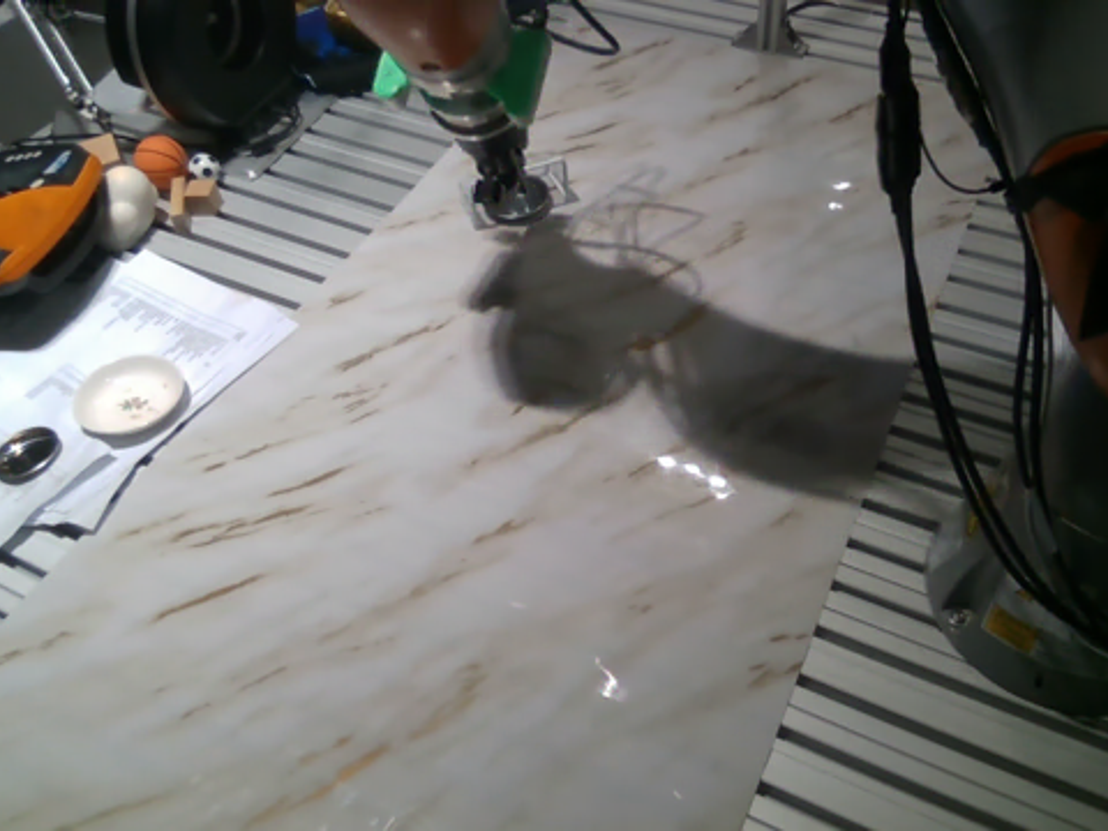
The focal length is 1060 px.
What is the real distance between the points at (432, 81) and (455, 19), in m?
0.10
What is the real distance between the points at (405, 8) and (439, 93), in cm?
13.8
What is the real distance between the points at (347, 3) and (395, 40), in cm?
4.5
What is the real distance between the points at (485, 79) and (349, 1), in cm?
15.1
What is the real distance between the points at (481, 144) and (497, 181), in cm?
10.6
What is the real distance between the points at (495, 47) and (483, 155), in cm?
16.6
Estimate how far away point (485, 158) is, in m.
1.00
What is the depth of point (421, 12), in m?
0.74
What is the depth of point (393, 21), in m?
0.75
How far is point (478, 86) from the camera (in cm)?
86.9
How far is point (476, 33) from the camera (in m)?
0.79
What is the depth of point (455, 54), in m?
0.80
